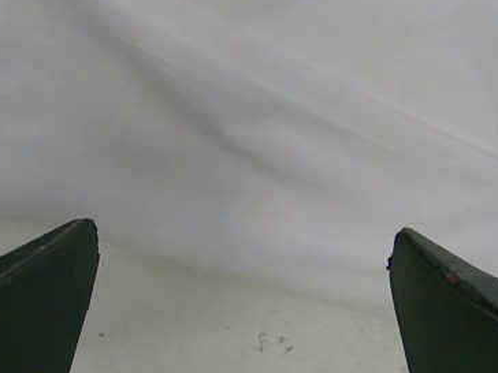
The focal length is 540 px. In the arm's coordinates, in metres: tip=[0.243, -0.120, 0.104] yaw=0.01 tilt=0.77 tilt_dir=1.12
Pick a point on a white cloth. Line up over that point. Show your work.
White cloth: at (264, 58)
Spot straight below the gripper: (166, 170)
Offset right in the image ≈ 0.045 m
Offset up in the image ≈ 0.048 m
Image right, in the arm's axes = (cos(yaw), sin(yaw)) = (cos(0.01), sin(0.01)) = (1.000, 0.010)
Image up, in the arm's axes = (-sin(yaw), cos(yaw)) = (-0.010, 1.000)
Move = offset right × image right + offset up × image up = 0.045 × (1.000, 0.010) + 0.048 × (-0.010, 1.000) = (0.045, 0.048) m
Target = tip + move = (0.243, -0.120) + (0.045, 0.048) = (0.288, -0.072) m
Distance to move = √(0.045² + 0.048²) = 0.066 m
Lined up before the move (within 0.02 m)? 0.066 ≥ 0.02, so no
